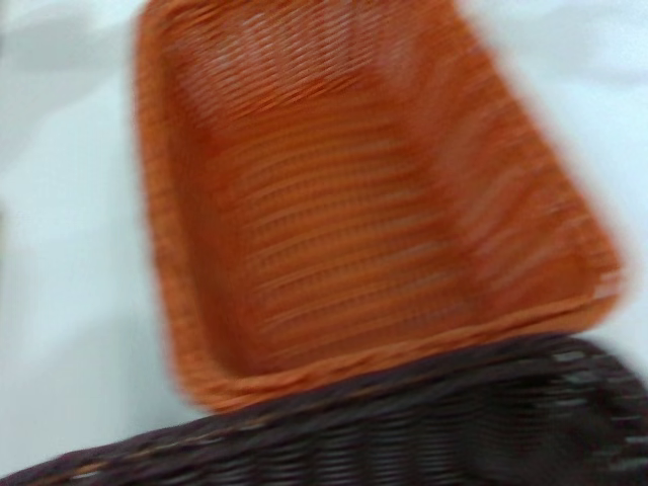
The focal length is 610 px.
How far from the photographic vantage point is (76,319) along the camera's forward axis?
1.160 feet

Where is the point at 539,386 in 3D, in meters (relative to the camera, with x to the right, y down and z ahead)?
(0.078, 0.053, 0.232)

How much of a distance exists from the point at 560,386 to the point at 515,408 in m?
0.019

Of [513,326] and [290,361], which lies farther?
[290,361]

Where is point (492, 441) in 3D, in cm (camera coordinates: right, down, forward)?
(6.6, 8.0, 25.1)

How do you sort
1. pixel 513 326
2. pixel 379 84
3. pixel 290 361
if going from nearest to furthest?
pixel 513 326 < pixel 290 361 < pixel 379 84

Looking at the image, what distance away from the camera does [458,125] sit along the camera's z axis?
1.212ft

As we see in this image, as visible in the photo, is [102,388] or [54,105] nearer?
[102,388]

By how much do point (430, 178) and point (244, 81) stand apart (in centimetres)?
14.6

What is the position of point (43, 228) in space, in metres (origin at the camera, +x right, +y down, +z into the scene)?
(-0.183, -0.010, 0.393)

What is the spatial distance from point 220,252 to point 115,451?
160mm

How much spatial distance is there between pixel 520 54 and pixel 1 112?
0.396m

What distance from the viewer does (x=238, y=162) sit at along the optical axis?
0.412 meters

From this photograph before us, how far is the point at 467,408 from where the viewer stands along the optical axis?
23.4 cm

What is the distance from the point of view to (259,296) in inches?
13.81

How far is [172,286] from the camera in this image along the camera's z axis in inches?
10.64

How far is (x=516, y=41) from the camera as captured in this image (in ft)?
1.612

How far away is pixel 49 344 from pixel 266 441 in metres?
0.185

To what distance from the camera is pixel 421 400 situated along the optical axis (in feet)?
0.735

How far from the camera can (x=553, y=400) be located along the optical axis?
9.21 inches

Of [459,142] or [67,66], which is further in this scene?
[67,66]

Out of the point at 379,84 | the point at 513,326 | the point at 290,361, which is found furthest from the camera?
the point at 379,84

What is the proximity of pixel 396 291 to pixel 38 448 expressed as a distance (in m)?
0.202
